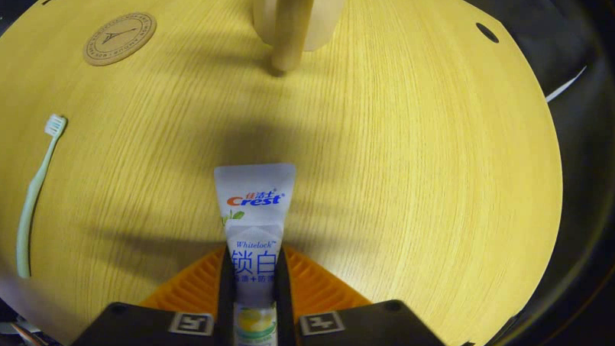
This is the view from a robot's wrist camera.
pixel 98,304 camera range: 105 millimeters
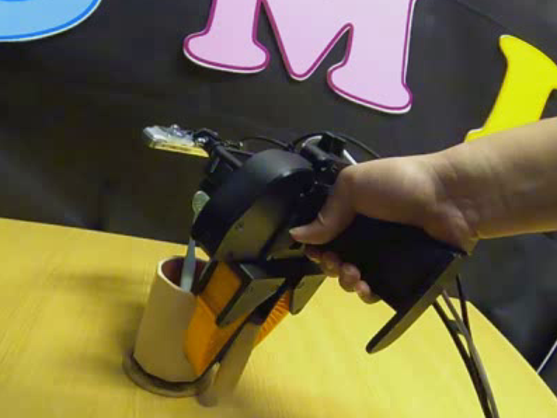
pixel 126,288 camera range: 513 millimeters
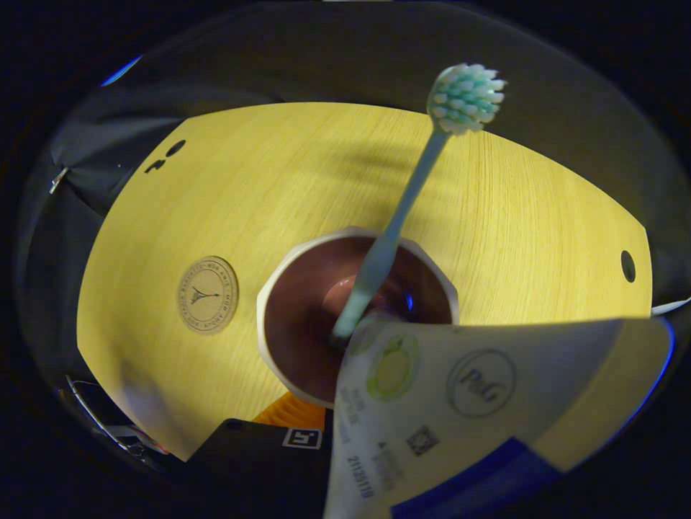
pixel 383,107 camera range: 264 millimeters
